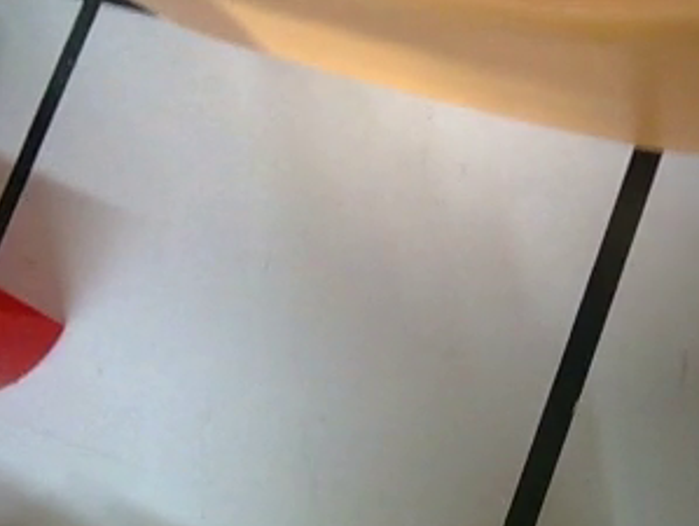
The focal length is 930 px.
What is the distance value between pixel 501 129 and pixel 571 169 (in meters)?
0.012

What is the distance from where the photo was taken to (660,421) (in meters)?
0.112

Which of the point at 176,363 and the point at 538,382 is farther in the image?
the point at 176,363

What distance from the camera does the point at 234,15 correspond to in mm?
127

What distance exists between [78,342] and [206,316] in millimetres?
23

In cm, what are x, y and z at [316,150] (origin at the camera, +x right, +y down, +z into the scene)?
(-0.5, -1.7, 14.1)

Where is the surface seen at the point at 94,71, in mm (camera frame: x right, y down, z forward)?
(-42, -32, 161)

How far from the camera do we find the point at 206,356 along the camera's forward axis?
140mm

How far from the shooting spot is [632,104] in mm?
101

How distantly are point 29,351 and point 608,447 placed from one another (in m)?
0.090

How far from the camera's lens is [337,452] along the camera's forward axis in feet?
0.422

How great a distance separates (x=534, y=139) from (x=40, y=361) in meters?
0.084

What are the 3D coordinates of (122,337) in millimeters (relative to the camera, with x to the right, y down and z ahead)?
(-34, 12, 147)

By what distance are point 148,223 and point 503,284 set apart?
0.193ft

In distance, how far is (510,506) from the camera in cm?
11.7

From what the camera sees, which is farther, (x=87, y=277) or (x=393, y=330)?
(x=87, y=277)

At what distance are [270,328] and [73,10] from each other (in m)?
0.070

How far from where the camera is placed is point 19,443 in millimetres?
151

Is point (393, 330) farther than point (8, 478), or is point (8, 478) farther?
point (8, 478)

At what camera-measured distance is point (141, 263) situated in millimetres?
149

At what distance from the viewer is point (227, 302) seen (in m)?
0.141
